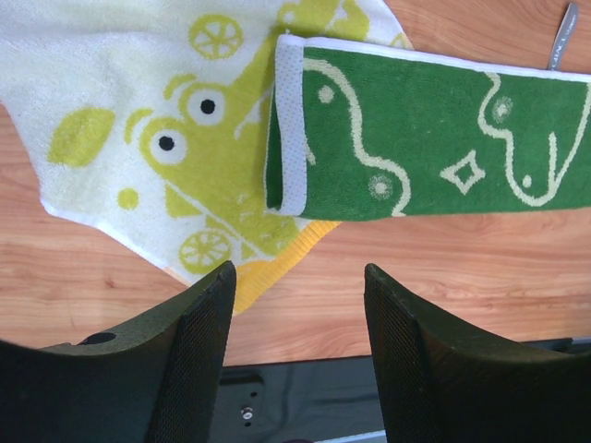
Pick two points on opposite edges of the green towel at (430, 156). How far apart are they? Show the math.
True size: about 11.7 cm
Edges: (425, 213), (439, 56)
Size in pixels = sqrt((439 - 425)^2 + (213 - 56)^2) = 158 px
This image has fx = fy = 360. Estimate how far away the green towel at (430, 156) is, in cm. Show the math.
Distance = focal length * true size / size in pixels = 360 * 11.7 / 158 = 26.7 cm
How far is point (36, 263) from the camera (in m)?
0.24
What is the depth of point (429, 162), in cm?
28.0
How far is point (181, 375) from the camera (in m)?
0.08
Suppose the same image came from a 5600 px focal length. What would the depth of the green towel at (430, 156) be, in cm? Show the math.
Distance = focal length * true size / size in pixels = 5600 * 11.7 / 158 = 414.7 cm
